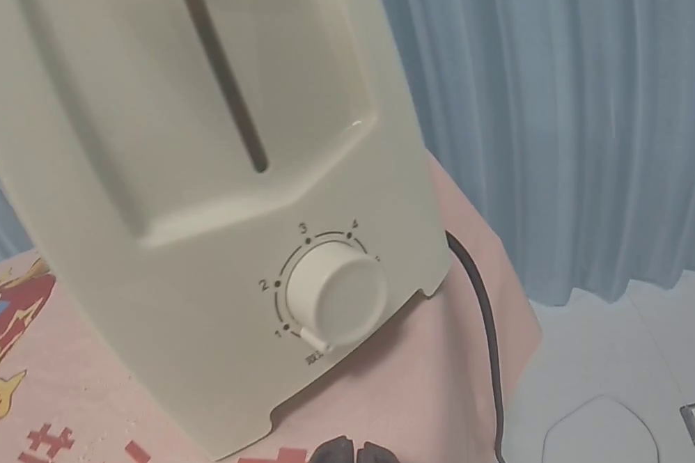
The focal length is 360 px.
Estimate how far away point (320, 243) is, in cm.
10.6
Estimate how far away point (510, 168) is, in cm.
86.1
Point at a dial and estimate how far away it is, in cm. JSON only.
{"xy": [338, 284], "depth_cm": 9.8}
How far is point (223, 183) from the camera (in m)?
0.091
